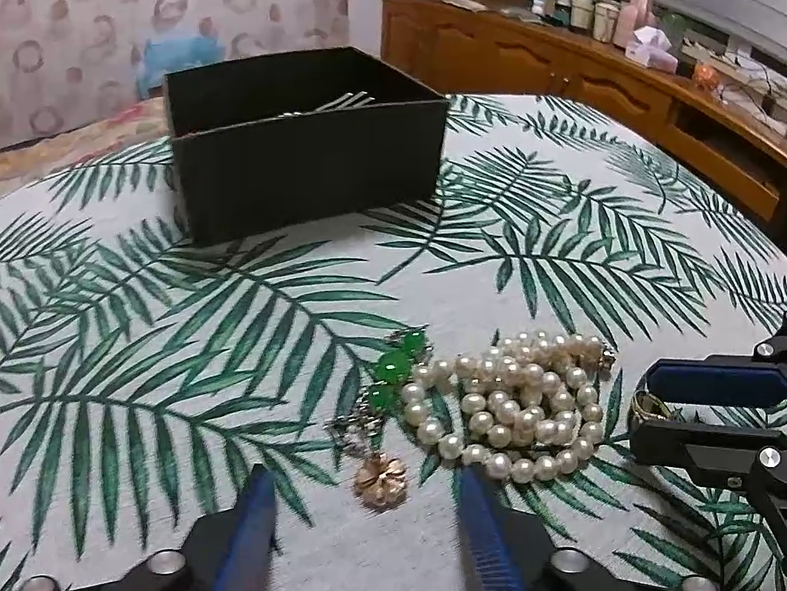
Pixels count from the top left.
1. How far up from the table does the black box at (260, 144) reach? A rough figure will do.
6 centimetres
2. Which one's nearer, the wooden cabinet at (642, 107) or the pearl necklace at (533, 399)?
the pearl necklace
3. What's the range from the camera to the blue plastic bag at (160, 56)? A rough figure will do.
147 centimetres
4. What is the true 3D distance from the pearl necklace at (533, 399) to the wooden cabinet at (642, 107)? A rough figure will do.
128 centimetres
